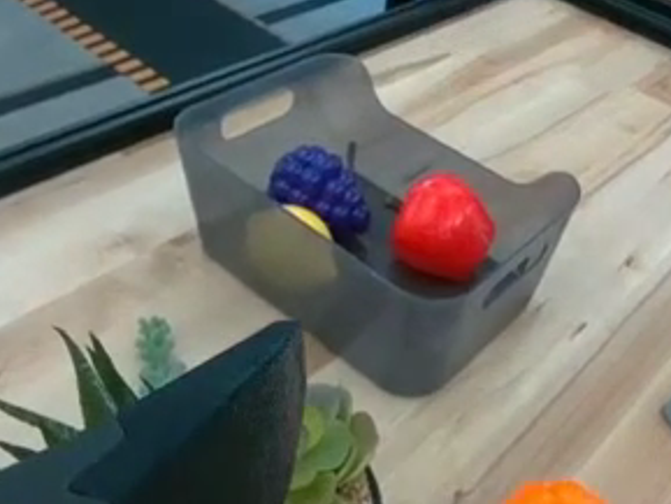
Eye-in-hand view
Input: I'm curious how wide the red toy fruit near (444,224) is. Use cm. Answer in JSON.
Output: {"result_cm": 5.5}
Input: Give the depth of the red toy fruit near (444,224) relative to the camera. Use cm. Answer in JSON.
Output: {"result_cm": 42.1}
